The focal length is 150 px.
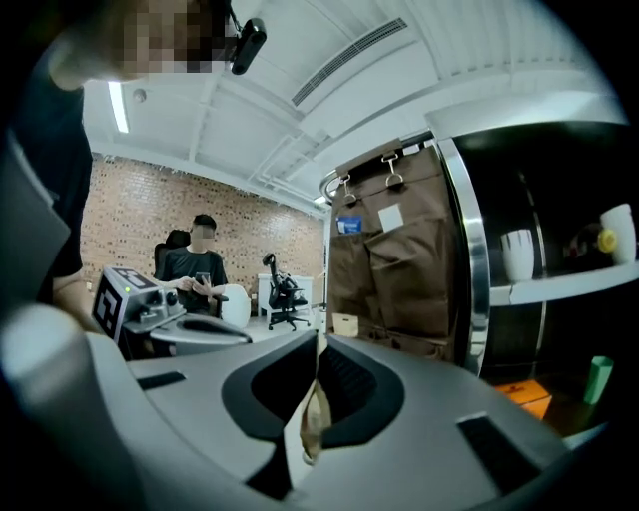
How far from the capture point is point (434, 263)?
0.163 meters

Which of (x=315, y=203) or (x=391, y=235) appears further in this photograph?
(x=315, y=203)

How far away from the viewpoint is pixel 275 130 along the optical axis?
5.627ft

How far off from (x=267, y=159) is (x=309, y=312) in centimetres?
280.7

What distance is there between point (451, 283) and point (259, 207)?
10.211 feet

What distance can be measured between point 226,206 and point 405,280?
293.7 centimetres

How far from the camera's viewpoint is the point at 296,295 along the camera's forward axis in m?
2.135

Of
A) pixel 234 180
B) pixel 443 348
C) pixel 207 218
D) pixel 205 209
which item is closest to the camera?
pixel 443 348

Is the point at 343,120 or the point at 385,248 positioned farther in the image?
the point at 343,120

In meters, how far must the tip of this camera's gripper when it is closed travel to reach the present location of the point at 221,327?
0.120

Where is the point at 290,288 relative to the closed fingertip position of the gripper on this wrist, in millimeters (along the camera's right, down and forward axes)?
(-404, 436, 1959)

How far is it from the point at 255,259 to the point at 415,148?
2817 mm

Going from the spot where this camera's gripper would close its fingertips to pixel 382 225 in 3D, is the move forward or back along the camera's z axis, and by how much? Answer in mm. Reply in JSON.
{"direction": "forward", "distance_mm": 99}

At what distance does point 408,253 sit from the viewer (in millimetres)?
180

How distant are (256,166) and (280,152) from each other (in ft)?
2.152

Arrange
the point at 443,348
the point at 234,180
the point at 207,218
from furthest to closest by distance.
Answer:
1. the point at 234,180
2. the point at 207,218
3. the point at 443,348

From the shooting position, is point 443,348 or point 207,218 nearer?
point 443,348

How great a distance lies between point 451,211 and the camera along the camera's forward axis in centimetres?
18.3

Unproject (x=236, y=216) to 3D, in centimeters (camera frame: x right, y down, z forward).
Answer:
(-149.8, -68.7, 247.9)

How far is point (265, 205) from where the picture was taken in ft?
9.430

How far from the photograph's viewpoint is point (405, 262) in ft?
0.600

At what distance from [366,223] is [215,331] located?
30.8cm

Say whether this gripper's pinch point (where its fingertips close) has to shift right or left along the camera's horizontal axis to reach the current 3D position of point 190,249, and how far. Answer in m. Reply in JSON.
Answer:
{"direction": "left", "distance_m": 0.984}

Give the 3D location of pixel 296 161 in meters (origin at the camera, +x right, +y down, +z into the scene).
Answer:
(-0.403, -1.613, 2.361)

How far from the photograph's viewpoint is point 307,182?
9.550 ft

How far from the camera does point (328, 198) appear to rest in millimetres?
446

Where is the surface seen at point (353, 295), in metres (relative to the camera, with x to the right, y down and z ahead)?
(0.067, 0.081, 0.282)
